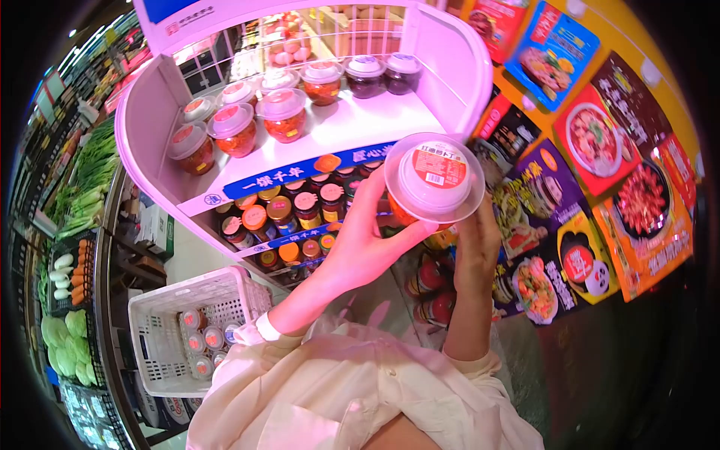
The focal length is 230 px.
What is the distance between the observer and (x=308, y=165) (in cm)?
38.7

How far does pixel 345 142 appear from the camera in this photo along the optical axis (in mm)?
445

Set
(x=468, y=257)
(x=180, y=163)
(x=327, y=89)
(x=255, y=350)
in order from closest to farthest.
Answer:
1. (x=468, y=257)
2. (x=255, y=350)
3. (x=180, y=163)
4. (x=327, y=89)

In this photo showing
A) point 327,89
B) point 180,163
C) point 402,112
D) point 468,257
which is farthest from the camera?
point 402,112

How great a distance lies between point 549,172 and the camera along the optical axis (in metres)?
0.365

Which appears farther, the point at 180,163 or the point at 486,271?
the point at 180,163

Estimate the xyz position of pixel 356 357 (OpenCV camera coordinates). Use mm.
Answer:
(-4, 158, 270)

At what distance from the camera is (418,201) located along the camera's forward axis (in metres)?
0.210

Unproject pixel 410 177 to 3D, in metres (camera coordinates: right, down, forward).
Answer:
(0.047, -0.054, 0.206)

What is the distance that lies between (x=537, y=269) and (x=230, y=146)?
70.8cm

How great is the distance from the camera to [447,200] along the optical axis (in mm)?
205

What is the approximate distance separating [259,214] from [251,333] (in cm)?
33.3

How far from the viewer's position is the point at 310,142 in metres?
0.443

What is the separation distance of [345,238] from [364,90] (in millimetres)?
437

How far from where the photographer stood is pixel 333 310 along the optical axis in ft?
4.193

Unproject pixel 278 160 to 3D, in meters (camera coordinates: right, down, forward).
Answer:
(-0.163, -0.149, 0.426)

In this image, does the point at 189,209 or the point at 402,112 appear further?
the point at 402,112

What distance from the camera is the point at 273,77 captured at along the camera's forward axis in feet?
1.857

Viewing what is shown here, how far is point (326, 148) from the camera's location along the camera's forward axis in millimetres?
438

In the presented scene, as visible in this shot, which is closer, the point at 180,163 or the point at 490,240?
the point at 490,240

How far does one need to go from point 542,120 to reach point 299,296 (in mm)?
576

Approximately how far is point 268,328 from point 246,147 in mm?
340

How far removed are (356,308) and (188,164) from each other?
115.9 centimetres
